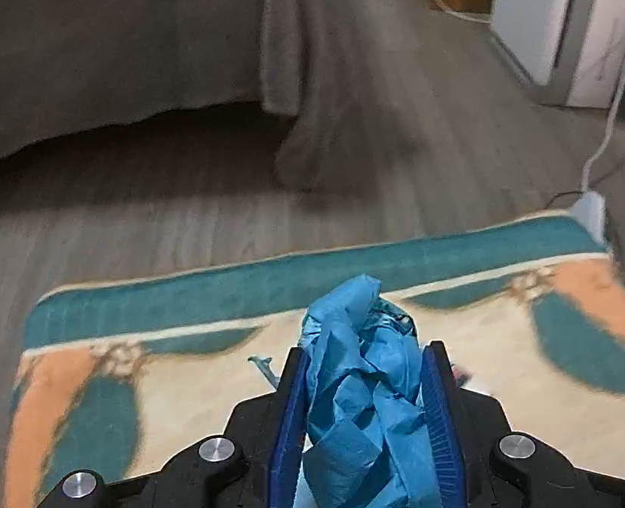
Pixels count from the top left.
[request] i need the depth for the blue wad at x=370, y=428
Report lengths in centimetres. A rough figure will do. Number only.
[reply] 10
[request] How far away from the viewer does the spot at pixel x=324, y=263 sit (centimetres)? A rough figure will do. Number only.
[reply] 37
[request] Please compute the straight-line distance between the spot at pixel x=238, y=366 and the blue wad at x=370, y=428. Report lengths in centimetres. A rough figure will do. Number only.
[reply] 23
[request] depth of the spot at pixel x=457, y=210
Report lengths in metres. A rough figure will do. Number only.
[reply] 0.75
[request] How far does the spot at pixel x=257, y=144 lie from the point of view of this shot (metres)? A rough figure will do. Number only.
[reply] 0.90
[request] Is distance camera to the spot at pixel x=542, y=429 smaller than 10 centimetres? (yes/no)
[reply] no
